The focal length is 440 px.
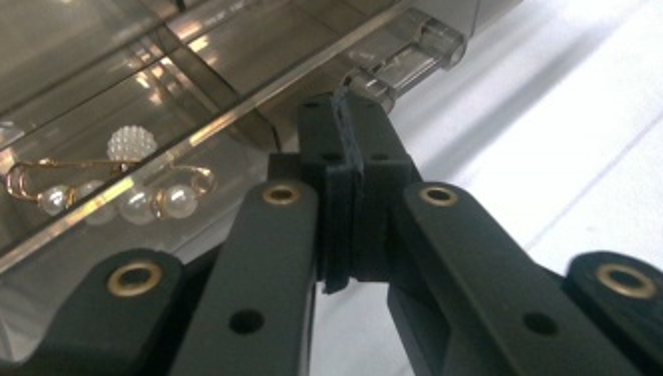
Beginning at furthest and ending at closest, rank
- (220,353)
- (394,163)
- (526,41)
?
1. (526,41)
2. (394,163)
3. (220,353)

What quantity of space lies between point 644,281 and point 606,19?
0.162 metres

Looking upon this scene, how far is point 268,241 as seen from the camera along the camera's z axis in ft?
0.221

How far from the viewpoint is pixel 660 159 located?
5.81 inches

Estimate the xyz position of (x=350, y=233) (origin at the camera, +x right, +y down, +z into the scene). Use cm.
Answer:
(0.4, 0.9, 9.0)

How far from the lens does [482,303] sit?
58 mm

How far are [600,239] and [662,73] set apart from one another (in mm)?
79

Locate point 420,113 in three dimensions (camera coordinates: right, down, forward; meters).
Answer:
(0.033, -0.028, 0.165)

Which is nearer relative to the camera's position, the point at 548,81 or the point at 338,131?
the point at 338,131

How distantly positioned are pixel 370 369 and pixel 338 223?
5.3 cm

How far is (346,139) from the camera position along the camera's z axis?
0.095 meters

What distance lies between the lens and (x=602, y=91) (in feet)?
0.538

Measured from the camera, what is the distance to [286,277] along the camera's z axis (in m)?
0.061

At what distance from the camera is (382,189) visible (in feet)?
0.283

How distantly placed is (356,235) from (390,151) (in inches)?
0.73

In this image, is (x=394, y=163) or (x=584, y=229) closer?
(x=394, y=163)

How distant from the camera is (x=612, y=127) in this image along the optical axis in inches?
6.13
